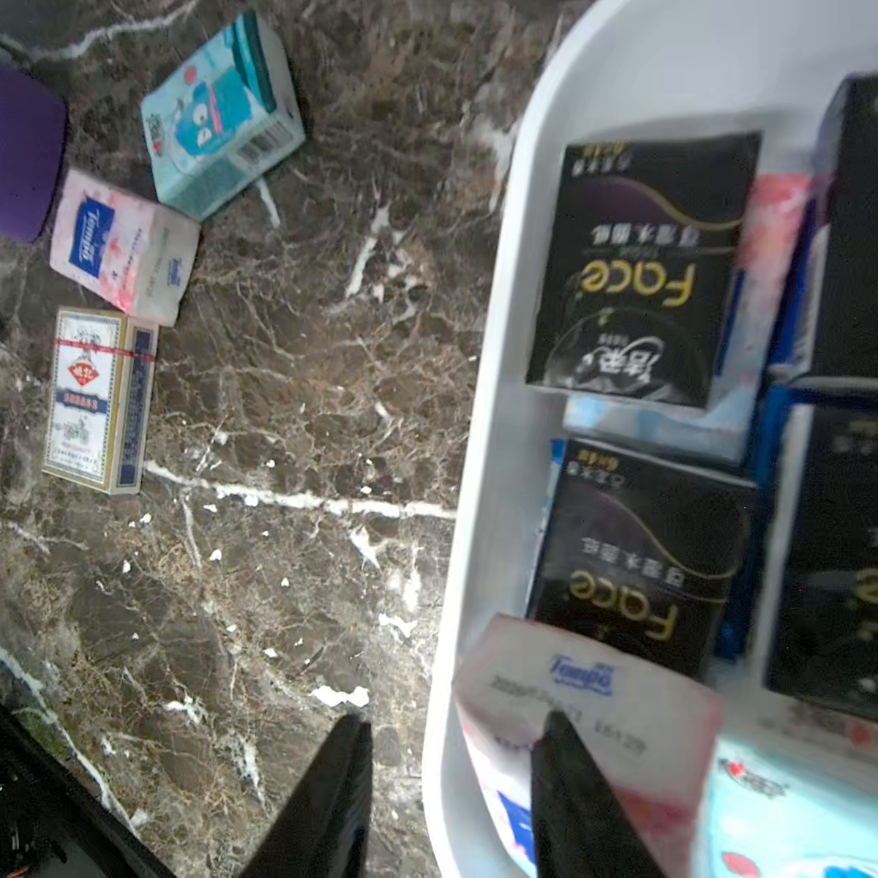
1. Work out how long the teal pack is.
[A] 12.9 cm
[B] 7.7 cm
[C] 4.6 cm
[B] 7.7 cm
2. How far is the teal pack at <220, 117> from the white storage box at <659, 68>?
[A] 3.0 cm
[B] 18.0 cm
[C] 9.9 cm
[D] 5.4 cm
[B] 18.0 cm
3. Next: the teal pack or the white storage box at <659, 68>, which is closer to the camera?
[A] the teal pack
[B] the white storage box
[B] the white storage box
